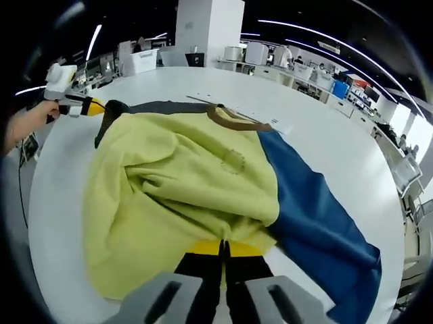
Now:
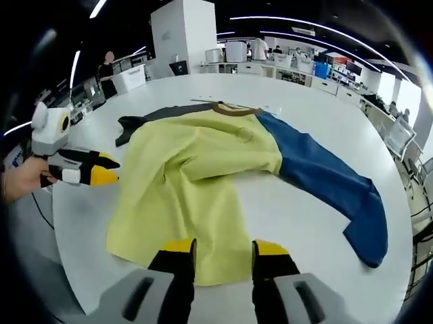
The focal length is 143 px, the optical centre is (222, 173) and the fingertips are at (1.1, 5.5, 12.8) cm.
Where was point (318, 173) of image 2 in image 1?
[319, 241]
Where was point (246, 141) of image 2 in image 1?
[234, 172]
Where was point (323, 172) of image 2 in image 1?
[326, 240]
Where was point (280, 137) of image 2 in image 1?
[283, 175]
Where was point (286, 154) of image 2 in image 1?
[285, 206]
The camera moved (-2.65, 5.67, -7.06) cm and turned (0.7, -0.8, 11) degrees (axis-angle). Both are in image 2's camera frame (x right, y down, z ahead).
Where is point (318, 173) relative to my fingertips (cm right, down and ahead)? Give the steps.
In image 1: (319, 241)
Lens distortion: too large to triangulate
Depth ~ 18.0 cm
Right of the camera ~ 14.5 cm
Down from the camera ~ 0.0 cm
Offset = (right, down, depth) - fingertips = (14.5, 0.0, 18.0) - (1.1, 5.5, 12.8) = (13.4, -5.5, 5.2) cm
Between the fingers? no
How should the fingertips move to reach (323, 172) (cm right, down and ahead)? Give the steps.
In image 1: (326, 240)
Lens distortion: too large to triangulate
Depth ~ 17.9 cm
Right of the camera ~ 15.6 cm
Down from the camera ~ -0.2 cm
Offset = (right, down, depth) - fingertips = (15.6, -0.2, 17.9) - (1.1, 5.5, 12.8) = (14.5, -5.7, 5.1) cm
Between the fingers? no
